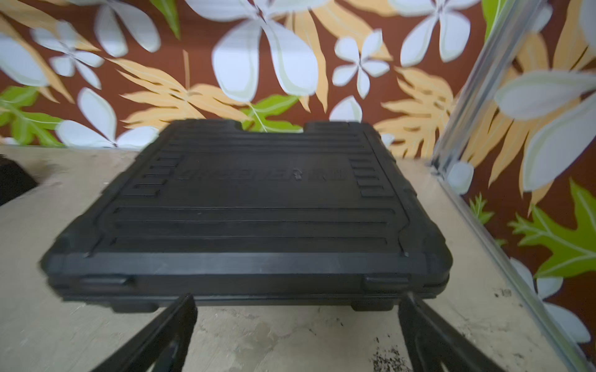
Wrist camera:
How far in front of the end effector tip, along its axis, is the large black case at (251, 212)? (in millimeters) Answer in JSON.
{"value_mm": 118}

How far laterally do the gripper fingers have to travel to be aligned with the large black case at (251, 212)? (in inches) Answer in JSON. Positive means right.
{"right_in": -1.9}

